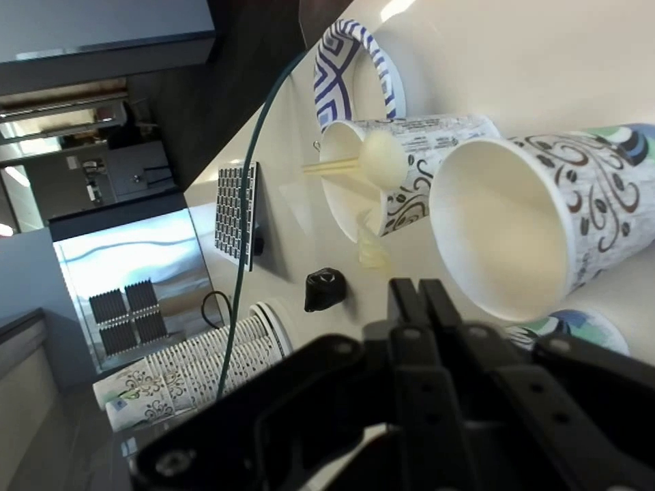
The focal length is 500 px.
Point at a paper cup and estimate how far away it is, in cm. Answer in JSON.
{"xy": [554, 202], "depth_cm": 19.3}
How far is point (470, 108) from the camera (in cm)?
38.8
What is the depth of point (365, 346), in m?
0.129
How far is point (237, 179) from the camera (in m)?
1.039
